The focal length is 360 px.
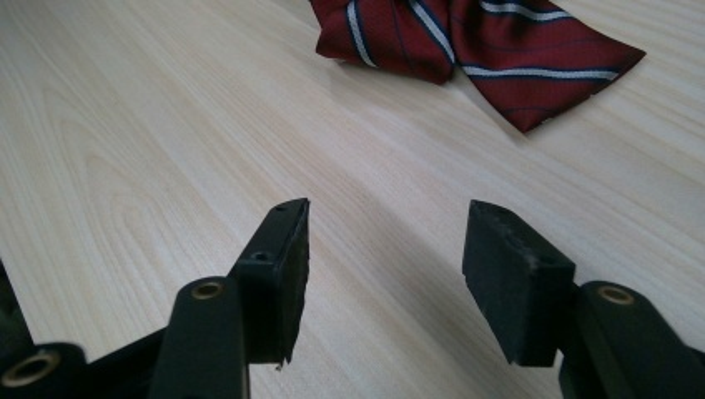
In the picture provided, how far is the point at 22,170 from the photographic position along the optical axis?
222 mm

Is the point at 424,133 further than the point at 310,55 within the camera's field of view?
No

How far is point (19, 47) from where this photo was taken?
0.273 meters

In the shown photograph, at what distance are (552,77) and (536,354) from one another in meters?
0.125

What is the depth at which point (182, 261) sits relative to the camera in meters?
0.173

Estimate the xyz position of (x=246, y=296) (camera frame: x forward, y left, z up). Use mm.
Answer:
(71, 21, -19)

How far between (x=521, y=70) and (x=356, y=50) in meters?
0.074

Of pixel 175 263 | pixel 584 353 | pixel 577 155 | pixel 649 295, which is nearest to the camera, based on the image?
pixel 584 353

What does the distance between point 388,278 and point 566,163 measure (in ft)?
0.287

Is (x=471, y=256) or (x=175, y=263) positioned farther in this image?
(x=175, y=263)

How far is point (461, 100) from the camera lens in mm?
170

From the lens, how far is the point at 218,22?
0.750 feet

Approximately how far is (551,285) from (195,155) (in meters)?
0.180

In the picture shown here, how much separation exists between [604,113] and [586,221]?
5.0cm

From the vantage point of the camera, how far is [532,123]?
0.149 m

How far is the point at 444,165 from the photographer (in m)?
0.160

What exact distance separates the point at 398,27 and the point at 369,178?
69 mm

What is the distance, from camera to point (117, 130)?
0.706 ft

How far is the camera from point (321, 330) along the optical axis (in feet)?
0.483

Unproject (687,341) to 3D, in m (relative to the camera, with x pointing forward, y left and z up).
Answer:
(0.119, -0.111, -0.047)

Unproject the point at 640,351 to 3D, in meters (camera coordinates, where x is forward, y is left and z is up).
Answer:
(0.053, -0.042, -0.022)

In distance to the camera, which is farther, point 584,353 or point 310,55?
point 310,55

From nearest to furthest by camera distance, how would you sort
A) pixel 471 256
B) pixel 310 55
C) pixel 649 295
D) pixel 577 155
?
pixel 471 256, pixel 649 295, pixel 577 155, pixel 310 55
